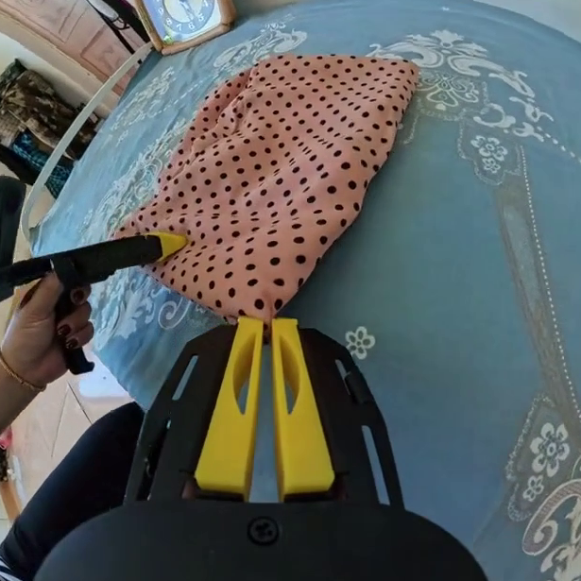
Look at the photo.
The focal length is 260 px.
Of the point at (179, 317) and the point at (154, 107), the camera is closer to the point at (179, 317).
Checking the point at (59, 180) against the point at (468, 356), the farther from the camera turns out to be the point at (59, 180).
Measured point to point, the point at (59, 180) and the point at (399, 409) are 131.5 in apart.
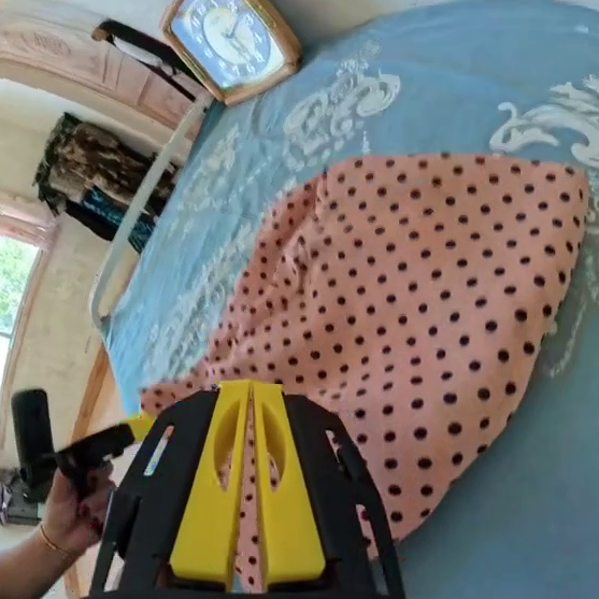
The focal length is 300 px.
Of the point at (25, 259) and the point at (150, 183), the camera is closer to the point at (150, 183).
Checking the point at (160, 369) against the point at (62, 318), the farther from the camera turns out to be the point at (62, 318).
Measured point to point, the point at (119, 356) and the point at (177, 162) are 82.8 in apart.
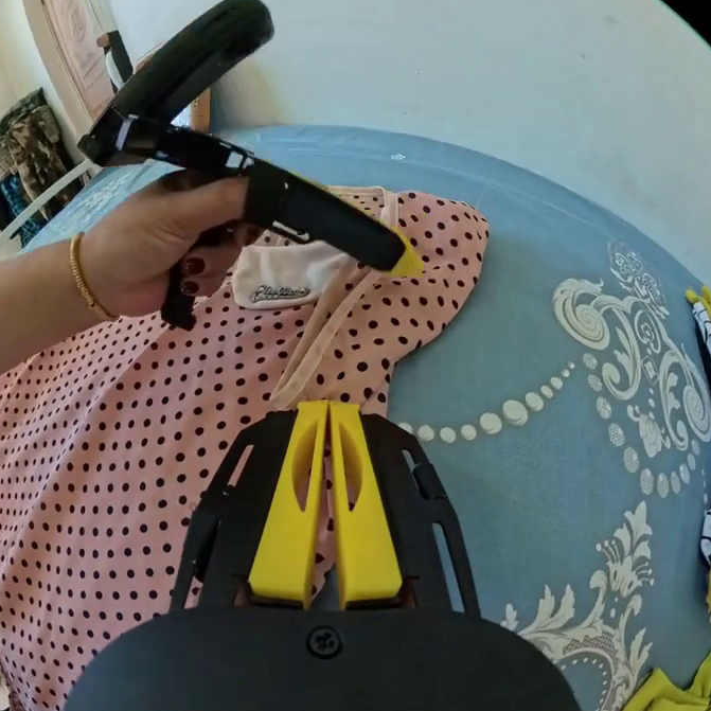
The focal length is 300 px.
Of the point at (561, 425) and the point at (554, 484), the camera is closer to the point at (554, 484).
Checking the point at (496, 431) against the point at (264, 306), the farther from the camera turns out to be the point at (264, 306).
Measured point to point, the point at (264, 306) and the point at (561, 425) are 12.4 in apart.
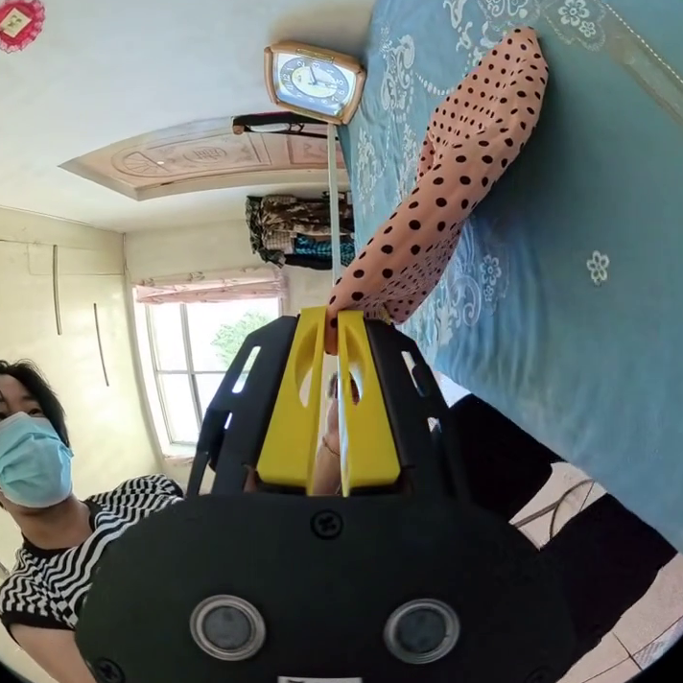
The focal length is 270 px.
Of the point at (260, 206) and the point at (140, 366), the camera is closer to the point at (260, 206).
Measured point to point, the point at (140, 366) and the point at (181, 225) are 98.6 in apart.
